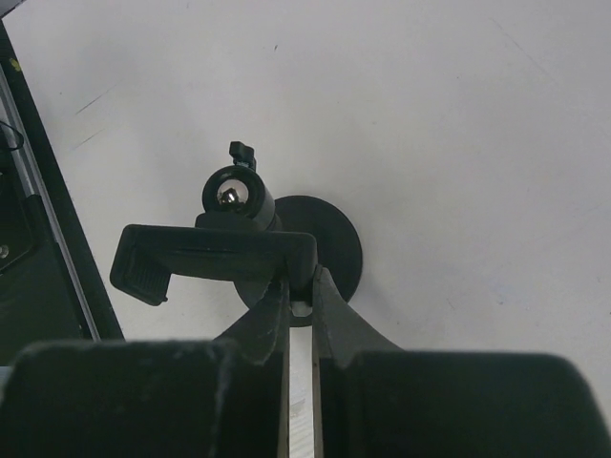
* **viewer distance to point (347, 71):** 36 centimetres
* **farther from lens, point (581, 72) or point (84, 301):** point (84, 301)
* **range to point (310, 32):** 38 centimetres
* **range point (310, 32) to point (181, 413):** 41 centimetres
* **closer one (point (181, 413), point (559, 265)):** point (181, 413)
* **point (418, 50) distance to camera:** 35 centimetres
